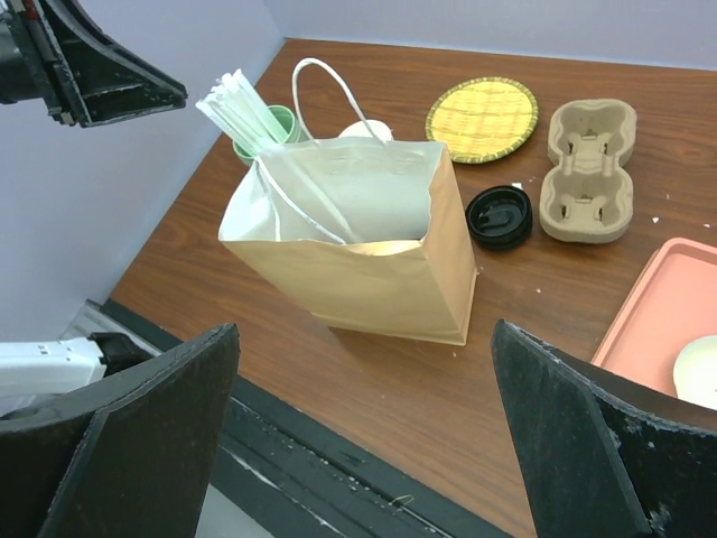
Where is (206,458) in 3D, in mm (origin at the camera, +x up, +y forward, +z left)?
(-50, 121, 44)

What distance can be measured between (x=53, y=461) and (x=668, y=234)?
2.189ft

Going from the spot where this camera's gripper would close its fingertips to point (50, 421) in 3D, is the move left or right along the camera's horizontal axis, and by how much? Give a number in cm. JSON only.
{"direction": "left", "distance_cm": 4.8}

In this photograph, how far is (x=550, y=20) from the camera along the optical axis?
0.70 m

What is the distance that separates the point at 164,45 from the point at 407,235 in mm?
640

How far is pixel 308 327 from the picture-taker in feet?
2.23

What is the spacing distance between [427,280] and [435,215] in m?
0.07

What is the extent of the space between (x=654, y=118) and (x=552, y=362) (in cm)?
69.9

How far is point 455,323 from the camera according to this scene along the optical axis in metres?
0.52

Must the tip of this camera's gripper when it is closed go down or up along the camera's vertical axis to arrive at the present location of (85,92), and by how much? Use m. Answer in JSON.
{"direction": "up", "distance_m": 0.166}

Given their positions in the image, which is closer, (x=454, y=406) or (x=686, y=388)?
(x=686, y=388)

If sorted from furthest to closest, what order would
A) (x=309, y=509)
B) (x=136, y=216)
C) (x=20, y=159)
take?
(x=136, y=216), (x=20, y=159), (x=309, y=509)

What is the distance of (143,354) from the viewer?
2.121ft

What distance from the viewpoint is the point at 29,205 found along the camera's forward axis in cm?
72.5

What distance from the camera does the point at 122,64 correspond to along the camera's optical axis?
35.3 centimetres

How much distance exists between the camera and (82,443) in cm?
6.8

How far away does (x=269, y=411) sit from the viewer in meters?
0.64

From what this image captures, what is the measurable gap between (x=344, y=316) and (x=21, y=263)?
0.58m

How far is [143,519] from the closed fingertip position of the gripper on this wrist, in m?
0.08

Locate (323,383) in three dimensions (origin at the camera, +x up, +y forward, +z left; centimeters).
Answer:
(-15.4, 63.1, 6.3)

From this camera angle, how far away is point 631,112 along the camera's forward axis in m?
0.58

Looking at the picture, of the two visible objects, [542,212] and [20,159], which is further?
[20,159]

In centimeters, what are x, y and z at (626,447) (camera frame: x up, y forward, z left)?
(-2.9, 7.4, -4.4)

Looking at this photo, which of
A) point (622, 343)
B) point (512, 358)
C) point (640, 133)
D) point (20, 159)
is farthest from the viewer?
point (20, 159)

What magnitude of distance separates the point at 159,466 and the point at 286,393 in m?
0.57

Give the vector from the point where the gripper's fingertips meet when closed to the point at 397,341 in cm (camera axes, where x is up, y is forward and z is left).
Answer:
(-7.4, 47.2, -4.3)

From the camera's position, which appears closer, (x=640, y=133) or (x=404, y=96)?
(x=640, y=133)
